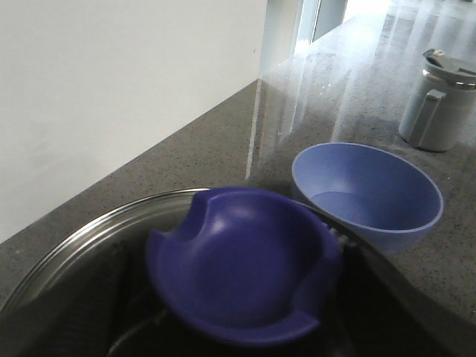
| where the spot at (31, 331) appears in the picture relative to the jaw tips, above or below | Below. |
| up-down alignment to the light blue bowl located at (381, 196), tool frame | 117 millimetres down. |
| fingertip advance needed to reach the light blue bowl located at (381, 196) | 293 millimetres. |
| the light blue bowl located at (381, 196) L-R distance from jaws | 172 millimetres to the right. |
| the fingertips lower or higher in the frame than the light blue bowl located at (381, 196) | Lower. |
